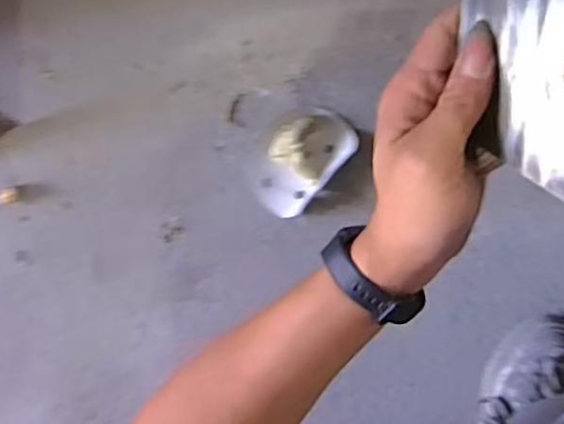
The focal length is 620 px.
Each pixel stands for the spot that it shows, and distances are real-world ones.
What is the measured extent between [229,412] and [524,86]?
0.239 meters

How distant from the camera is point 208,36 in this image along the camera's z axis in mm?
655

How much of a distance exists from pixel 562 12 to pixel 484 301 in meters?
0.454

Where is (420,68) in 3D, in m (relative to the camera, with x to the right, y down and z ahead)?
(0.069, -0.072, 0.313)

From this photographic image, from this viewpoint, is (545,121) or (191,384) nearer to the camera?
(545,121)

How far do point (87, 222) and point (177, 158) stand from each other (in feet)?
0.382

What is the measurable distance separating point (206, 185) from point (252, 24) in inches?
6.86

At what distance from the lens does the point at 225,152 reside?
657 millimetres

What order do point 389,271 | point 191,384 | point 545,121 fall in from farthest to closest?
point 191,384, point 389,271, point 545,121

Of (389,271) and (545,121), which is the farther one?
(389,271)

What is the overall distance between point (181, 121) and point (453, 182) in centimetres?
41.2

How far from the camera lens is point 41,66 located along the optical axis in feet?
2.123

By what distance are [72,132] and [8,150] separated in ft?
0.230

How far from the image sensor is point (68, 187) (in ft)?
2.139

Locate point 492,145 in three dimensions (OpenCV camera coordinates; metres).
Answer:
(0.103, -0.032, 0.303)

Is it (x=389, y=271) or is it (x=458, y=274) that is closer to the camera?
(x=389, y=271)

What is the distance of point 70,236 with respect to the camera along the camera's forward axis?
65.6 cm

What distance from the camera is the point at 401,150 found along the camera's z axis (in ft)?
0.975

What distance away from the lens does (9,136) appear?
25.73 inches

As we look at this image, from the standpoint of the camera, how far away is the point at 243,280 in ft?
2.170

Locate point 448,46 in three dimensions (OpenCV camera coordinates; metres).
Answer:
(0.082, -0.082, 0.309)

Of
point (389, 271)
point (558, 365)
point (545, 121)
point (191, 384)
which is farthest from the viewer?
point (558, 365)

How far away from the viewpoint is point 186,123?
65.2 cm
